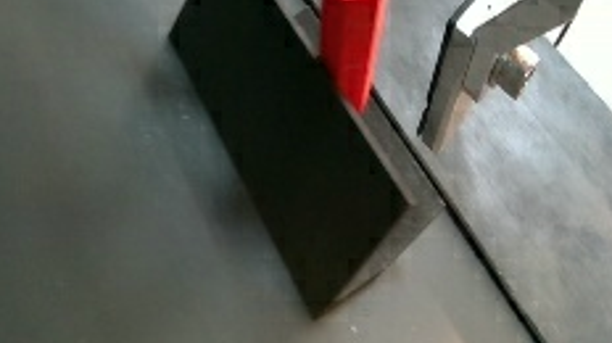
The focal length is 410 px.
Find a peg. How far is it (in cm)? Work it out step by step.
Pixel: (349, 19)
Edge pixels: (319, 22), (383, 25)
Size in the image = sqrt((383 - 319)^2 + (25 - 22)^2) = 64 px
Real size ≈ 2.1 cm
Depth = focal length * real size / size in the image = 410 * 2.1 / 64 = 13.5 cm
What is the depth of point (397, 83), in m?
0.397
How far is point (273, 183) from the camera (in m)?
0.160
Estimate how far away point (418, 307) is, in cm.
21.0
